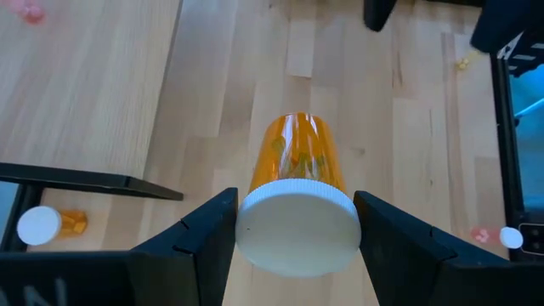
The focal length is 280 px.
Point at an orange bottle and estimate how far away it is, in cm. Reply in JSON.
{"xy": [297, 157], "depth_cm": 11.2}
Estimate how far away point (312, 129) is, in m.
0.13
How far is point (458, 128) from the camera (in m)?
0.47
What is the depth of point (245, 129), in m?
0.44
